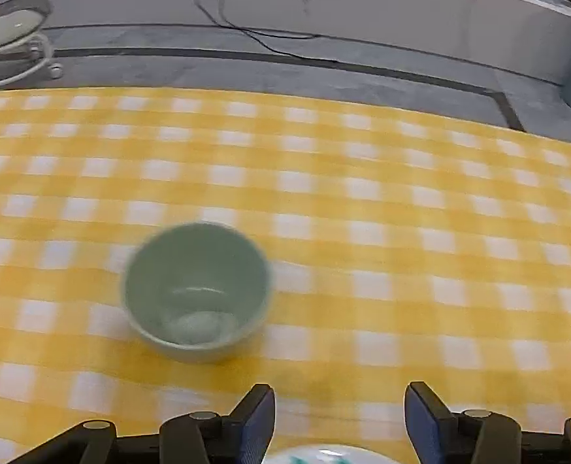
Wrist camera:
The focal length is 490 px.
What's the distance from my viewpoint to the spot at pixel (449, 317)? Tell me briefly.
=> About 13.8 inches.
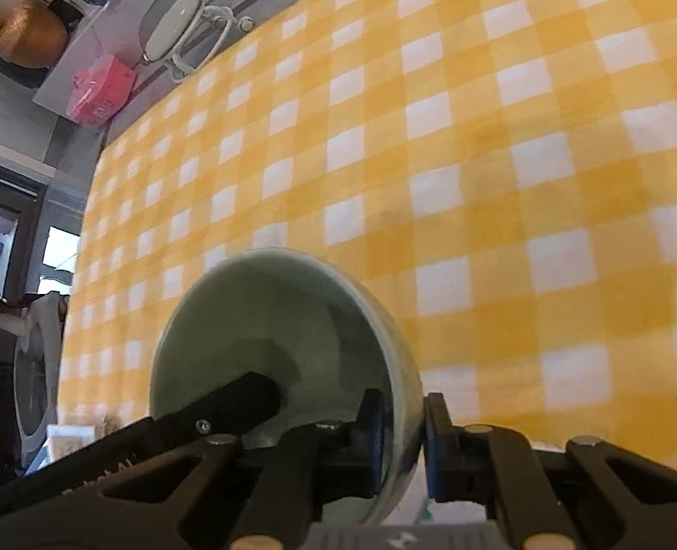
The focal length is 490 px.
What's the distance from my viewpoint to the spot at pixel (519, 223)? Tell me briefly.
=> About 9.2 inches.
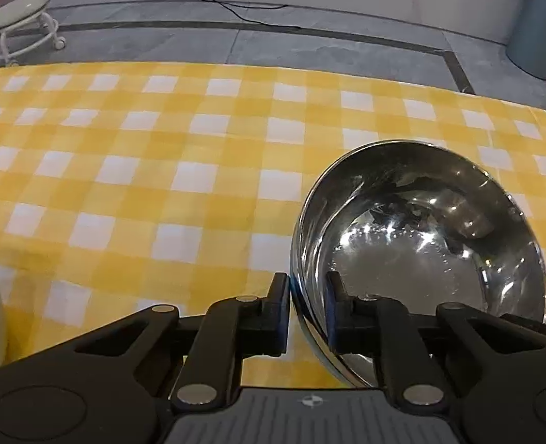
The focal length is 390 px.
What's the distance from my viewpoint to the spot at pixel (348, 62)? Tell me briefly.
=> About 43.1 inches.
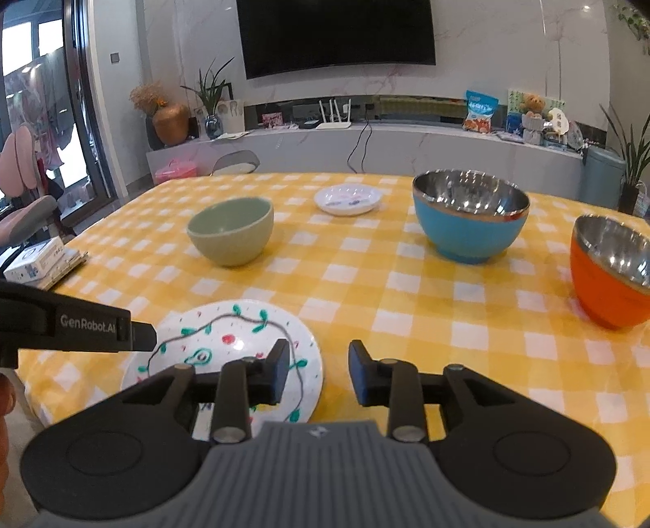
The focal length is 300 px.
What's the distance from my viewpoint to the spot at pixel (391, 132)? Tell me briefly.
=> About 58.9 inches.
